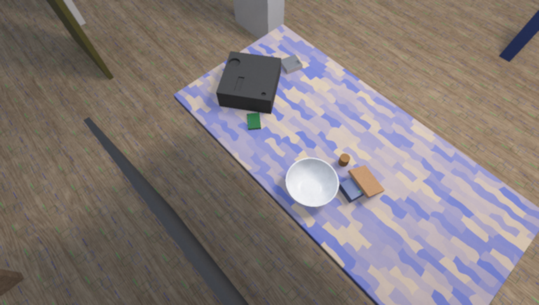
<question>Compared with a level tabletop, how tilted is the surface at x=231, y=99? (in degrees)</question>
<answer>90</answer>
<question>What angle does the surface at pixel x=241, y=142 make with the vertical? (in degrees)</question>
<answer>90</answer>
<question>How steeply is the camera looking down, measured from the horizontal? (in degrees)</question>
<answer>62</answer>
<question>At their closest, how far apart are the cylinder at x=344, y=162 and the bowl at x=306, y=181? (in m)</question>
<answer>0.054</answer>
